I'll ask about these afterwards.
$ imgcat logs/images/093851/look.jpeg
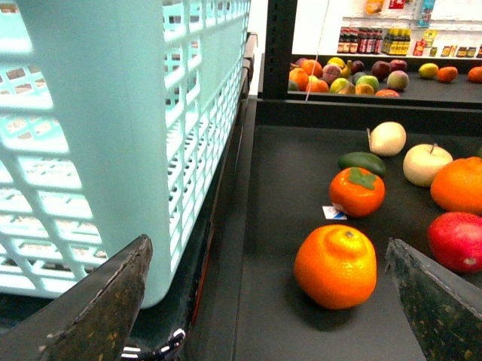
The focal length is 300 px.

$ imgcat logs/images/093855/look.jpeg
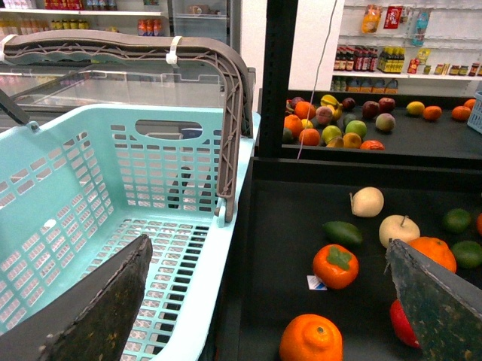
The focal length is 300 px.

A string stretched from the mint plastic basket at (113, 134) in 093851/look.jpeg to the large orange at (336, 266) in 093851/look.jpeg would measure 259 mm.
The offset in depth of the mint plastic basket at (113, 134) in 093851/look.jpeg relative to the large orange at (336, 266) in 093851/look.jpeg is -189 mm.
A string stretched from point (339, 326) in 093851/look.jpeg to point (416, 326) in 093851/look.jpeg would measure 272 mm.
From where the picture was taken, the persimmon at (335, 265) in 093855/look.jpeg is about 574 mm away.
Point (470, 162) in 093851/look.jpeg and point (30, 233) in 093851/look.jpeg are 602 mm apart.
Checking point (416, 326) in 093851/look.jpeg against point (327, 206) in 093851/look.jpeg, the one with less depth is point (416, 326) in 093851/look.jpeg.
